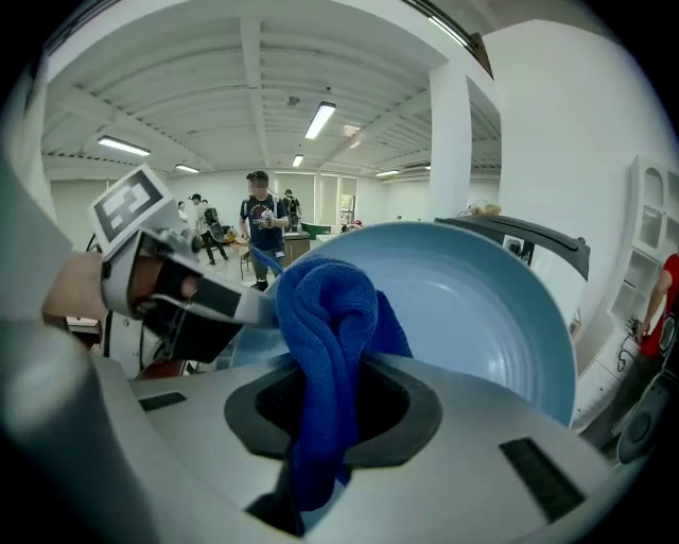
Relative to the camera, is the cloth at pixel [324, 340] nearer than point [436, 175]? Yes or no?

Yes.

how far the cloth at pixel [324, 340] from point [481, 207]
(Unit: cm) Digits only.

92

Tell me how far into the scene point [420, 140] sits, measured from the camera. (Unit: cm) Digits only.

252

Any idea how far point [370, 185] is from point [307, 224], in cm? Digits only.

258

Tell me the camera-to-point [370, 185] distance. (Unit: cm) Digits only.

507

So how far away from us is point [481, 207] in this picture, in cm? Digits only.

58

